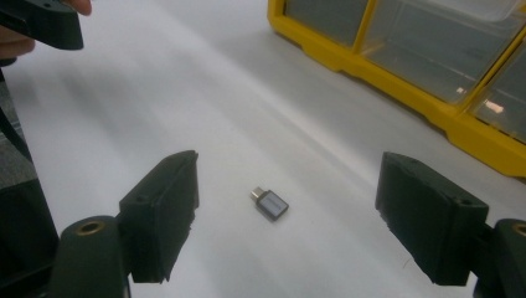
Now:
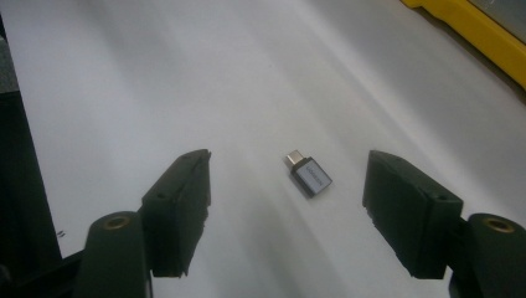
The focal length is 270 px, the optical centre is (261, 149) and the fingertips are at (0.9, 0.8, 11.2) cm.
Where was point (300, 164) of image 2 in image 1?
[262, 196]
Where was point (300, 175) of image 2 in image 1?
[263, 204]
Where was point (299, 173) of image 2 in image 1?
[262, 203]
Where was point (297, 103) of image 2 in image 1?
[255, 152]
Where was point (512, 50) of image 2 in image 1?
[412, 93]
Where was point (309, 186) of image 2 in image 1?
[271, 212]
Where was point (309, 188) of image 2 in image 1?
[271, 213]
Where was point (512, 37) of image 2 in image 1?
[409, 85]
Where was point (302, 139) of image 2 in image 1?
[262, 178]
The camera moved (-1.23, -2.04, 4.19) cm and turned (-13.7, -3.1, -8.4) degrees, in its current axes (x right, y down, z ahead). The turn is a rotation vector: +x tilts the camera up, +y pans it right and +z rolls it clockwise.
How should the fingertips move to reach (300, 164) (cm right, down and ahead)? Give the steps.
Match in image 1: (262, 196)
Lens distortion: small
Without the rotation = (262, 196) rotated by (13.7, 3.1, 8.4) degrees = (274, 132)
Disparity in y = 132 - 164 = -32 px
Pixels from centre = 132 - 149 = -17 px
Depth = (focal length * move down - pixels from centre * move ahead) / disparity = (270 * (-2.04) - (-17) * 4.19) / (-32) = (-550.8 - (-71.23)) / (-32) = -479.57 / (-32) = 15.0 cm
Right of the camera = (x - centre x) * depth / focal length = (300 - 261) * 15.0 / 270 = 2.2 cm
Down from the camera = (y - centre y) * depth / focal length = (164 - 149) * 15.0 / 270 = 0.8 cm
Offset = (right, down, depth) - fingertips = (2.2, 0.8, 15.0) - (0.9, 0.8, 11.2) = (1.3, 0.0, 3.8) cm
Between the fingers? no
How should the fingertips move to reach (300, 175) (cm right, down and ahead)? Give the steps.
Match in image 1: (263, 204)
Lens distortion: small
Without the rotation = (263, 204) rotated by (13.7, 3.1, 8.4) degrees = (274, 140)
Disparity in y = 140 - 175 = -35 px
Pixels from centre = 140 - 149 = -9 px
Depth = (focal length * move down - pixels from centre * move ahead) / disparity = (270 * (-2.04) - (-9) * 4.19) / (-35) = (-550.8 - (-37.71)) / (-35) = -513.09 / (-35) = 14.7 cm
Right of the camera = (x - centre x) * depth / focal length = (300 - 261) * 14.7 / 270 = 2.1 cm
Down from the camera = (y - centre y) * depth / focal length = (175 - 149) * 14.7 / 270 = 1.4 cm
Offset = (right, down, depth) - fingertips = (2.1, 1.4, 14.7) - (0.9, 0.8, 11.2) = (1.2, 0.6, 3.5) cm
Between the fingers? no
